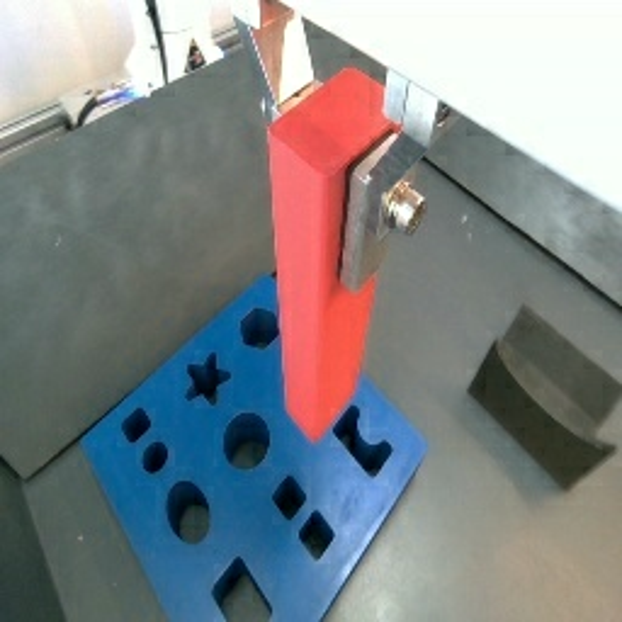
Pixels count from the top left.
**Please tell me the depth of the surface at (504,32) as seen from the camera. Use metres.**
0.064 m

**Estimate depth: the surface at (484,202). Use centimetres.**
59.1 cm

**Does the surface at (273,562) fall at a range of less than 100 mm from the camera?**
no

